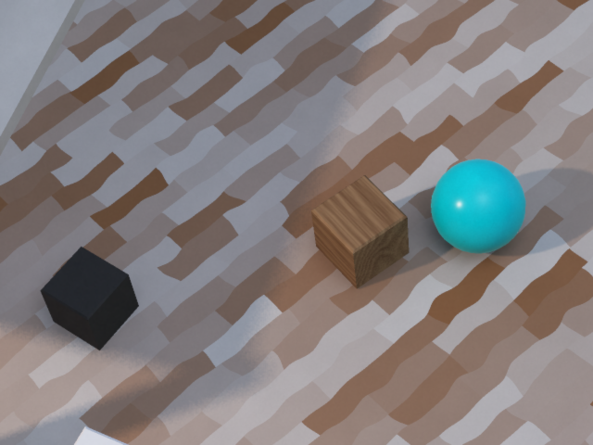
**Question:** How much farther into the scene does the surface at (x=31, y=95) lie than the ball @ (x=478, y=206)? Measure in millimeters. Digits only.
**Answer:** 120

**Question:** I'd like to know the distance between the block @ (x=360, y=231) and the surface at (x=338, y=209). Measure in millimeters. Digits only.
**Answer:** 17

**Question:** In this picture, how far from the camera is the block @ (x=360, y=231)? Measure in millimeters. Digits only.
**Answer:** 713

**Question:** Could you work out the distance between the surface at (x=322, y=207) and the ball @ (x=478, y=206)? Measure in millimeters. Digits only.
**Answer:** 76

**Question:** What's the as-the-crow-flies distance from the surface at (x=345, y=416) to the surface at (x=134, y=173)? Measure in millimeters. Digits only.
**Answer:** 185

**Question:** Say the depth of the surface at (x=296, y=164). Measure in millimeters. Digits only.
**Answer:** 782

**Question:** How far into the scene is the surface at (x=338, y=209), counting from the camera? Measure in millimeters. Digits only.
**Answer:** 722

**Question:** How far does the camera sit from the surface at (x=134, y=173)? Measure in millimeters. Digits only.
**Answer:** 788

